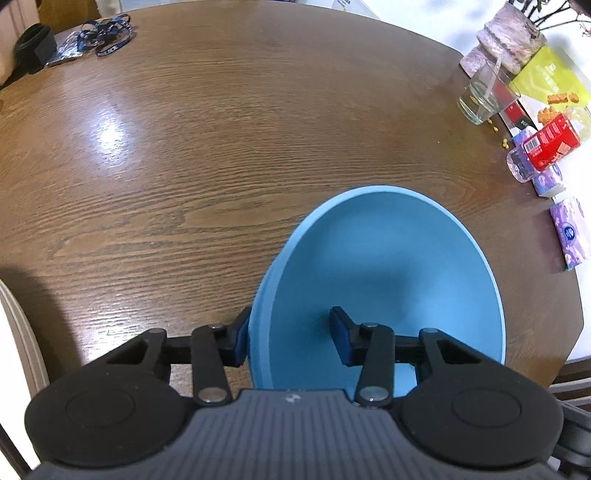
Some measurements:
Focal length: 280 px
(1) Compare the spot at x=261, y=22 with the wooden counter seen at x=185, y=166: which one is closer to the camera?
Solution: the wooden counter seen at x=185, y=166
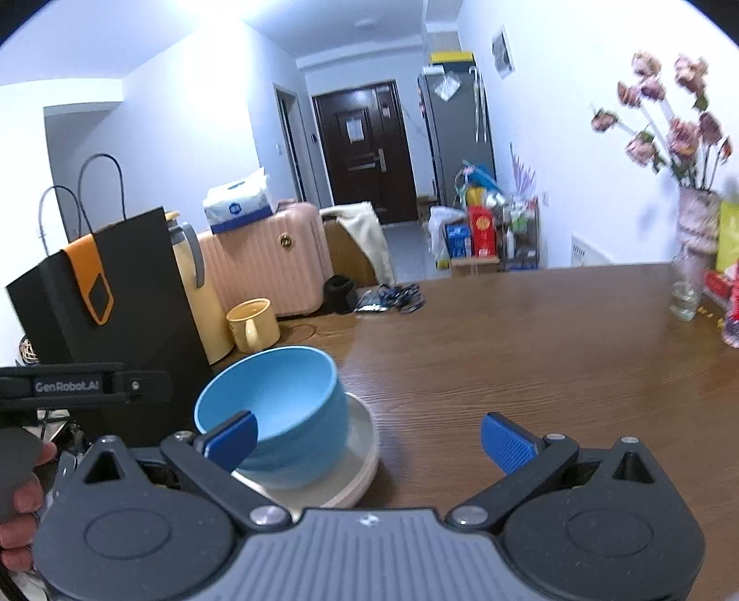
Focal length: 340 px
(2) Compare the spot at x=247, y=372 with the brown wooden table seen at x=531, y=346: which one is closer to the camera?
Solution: the spot at x=247, y=372
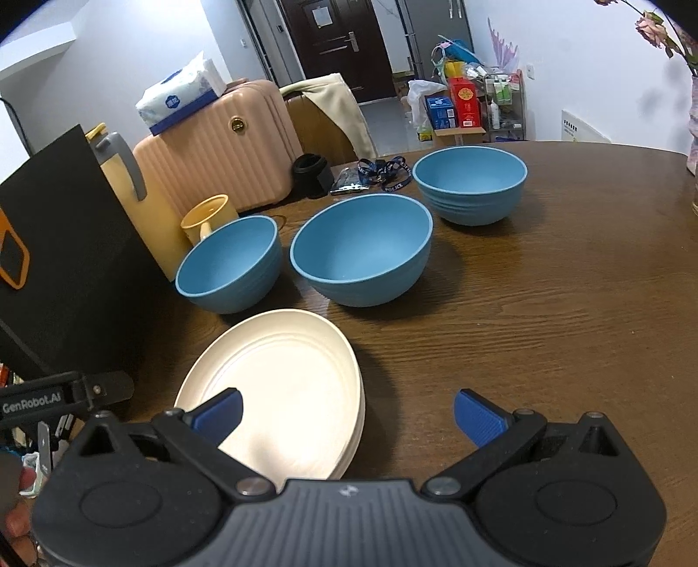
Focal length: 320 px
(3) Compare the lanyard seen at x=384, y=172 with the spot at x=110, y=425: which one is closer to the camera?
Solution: the spot at x=110, y=425
